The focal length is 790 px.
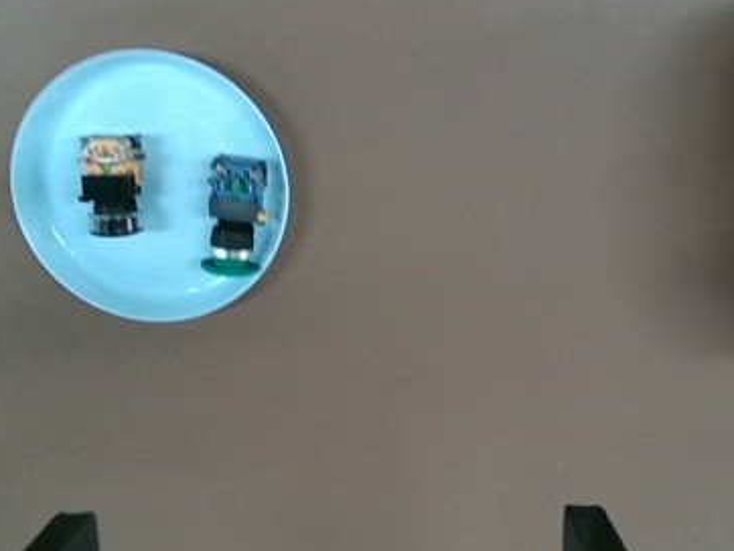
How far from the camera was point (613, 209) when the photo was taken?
21.33 inches

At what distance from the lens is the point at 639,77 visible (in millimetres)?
514

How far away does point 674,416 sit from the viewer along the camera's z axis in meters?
0.590

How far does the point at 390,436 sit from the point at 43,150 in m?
0.320

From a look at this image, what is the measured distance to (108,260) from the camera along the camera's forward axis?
0.557 metres

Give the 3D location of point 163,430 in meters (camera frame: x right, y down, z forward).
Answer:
(-0.153, 0.116, 0.601)

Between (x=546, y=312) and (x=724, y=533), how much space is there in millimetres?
239

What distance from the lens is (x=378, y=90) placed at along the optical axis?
0.520m

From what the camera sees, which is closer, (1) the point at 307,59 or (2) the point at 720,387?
(1) the point at 307,59

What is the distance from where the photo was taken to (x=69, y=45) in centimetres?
51.5

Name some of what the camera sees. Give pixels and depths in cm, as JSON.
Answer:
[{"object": "orange switch", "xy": [112, 181], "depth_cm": 51.3}]

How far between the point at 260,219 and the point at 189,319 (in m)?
0.089

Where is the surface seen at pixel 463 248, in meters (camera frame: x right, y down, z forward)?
(0.068, -0.020, 0.552)

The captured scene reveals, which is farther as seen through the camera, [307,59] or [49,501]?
[49,501]

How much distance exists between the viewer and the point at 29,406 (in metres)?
0.596

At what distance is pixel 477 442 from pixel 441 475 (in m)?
0.039

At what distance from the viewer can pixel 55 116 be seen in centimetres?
52.2

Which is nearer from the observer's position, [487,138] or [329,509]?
[487,138]
